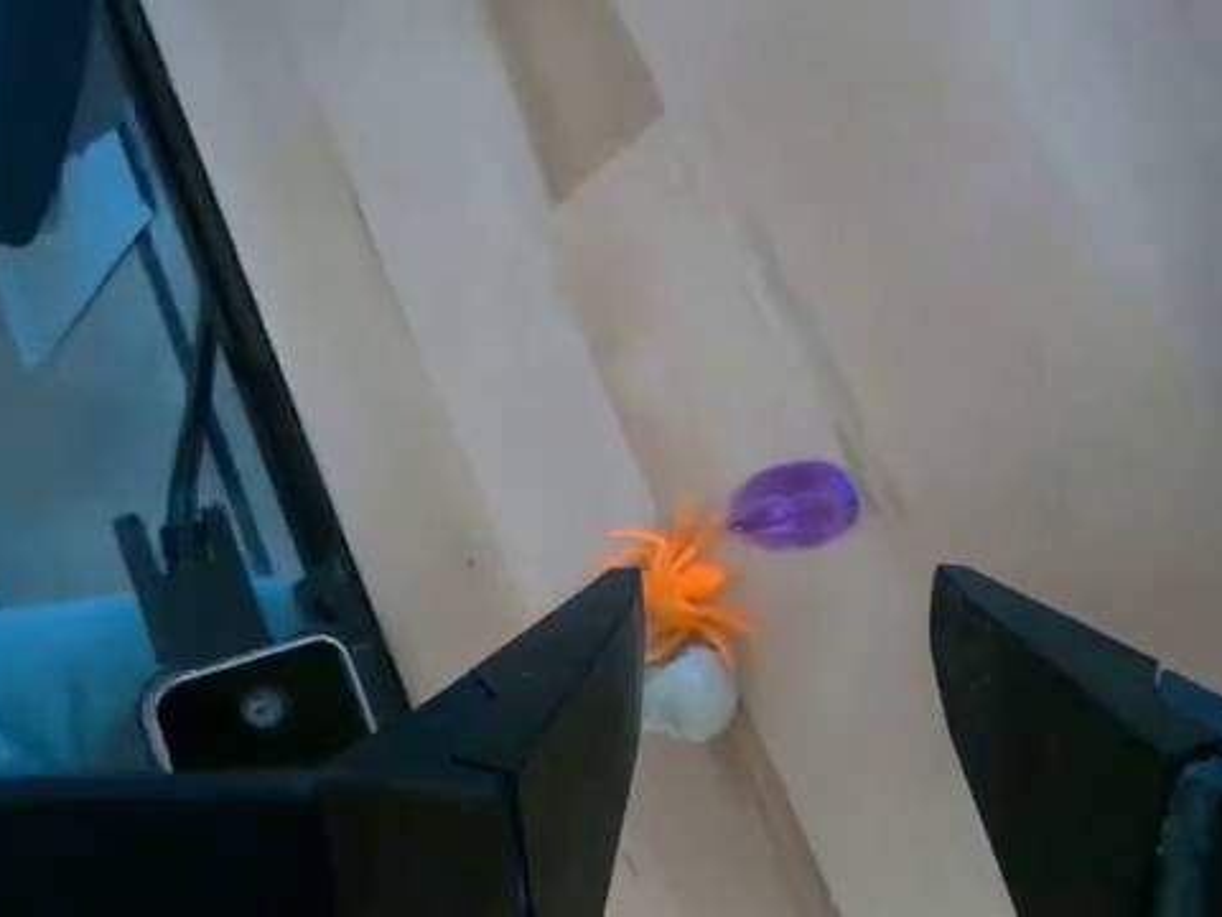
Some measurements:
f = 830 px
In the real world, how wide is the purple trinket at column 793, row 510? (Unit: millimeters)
15 millimeters.
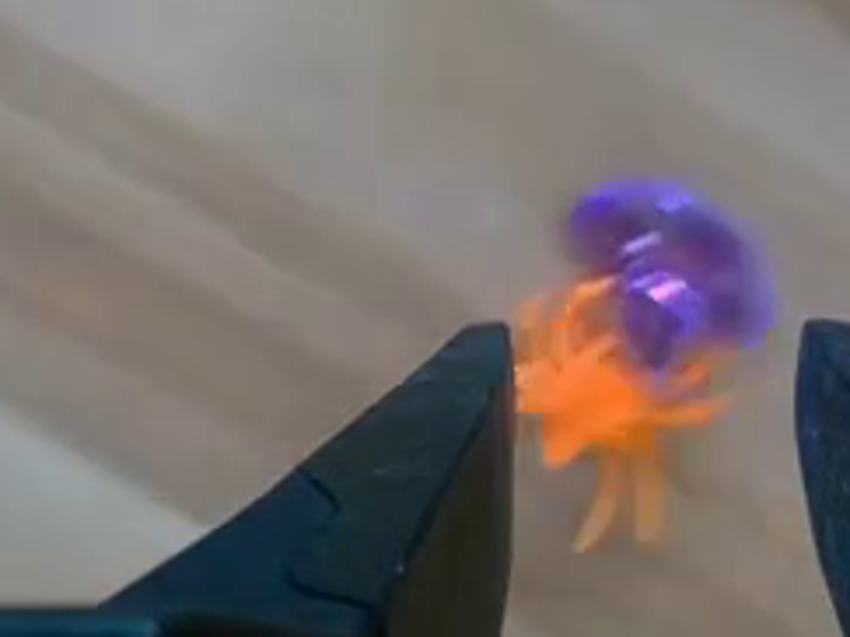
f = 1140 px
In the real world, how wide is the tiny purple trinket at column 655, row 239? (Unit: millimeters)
16 millimeters.
